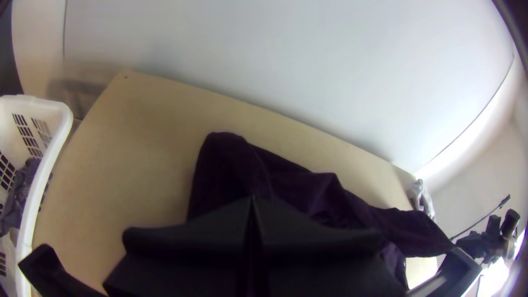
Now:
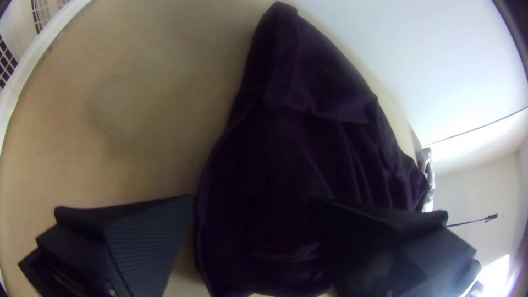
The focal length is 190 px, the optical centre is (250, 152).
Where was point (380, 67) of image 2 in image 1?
[350, 122]
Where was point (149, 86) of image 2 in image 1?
[119, 248]
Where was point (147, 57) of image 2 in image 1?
[111, 223]
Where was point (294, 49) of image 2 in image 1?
[218, 202]
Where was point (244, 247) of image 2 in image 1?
out of view
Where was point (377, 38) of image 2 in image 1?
[339, 96]
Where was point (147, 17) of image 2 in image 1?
[103, 179]
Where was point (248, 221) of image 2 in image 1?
out of view
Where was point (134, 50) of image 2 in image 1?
[100, 216]
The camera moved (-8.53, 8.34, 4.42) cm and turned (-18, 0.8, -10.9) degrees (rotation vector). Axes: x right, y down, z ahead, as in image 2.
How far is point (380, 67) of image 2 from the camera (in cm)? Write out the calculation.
In image 1: (350, 122)
Lens distortion: too large to triangulate
Estimated depth ~ 50.3 cm
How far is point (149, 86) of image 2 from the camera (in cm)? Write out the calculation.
In image 1: (119, 248)
Lens distortion: too large to triangulate
Estimated depth ~ 13.7 cm
